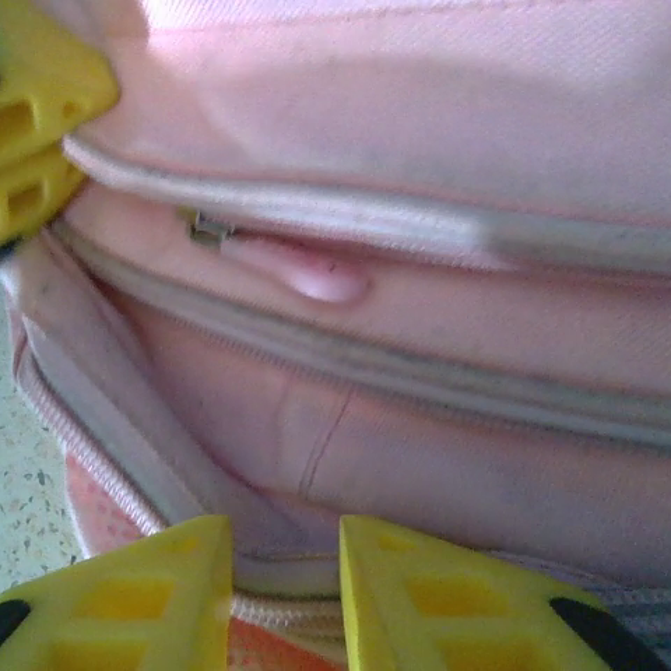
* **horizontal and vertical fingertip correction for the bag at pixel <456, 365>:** 39 mm right / 13 mm up
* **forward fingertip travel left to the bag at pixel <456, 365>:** 39 mm
